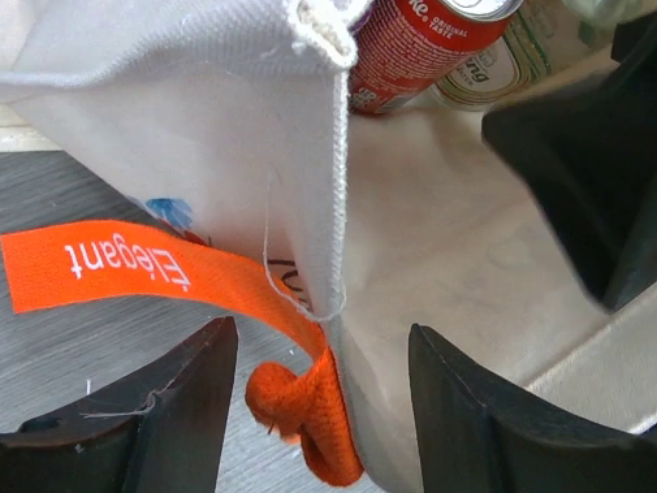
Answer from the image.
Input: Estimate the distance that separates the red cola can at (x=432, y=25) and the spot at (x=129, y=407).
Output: Close to 19.0 cm.
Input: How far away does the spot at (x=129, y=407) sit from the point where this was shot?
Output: Estimated at 8.2 cm.
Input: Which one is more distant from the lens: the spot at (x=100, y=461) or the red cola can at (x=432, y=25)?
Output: The red cola can at (x=432, y=25) sits farther back.
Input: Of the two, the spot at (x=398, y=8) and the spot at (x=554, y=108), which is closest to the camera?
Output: It's the spot at (x=554, y=108).
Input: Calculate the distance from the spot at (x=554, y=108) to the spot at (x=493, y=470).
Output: That's roughly 10.2 cm.
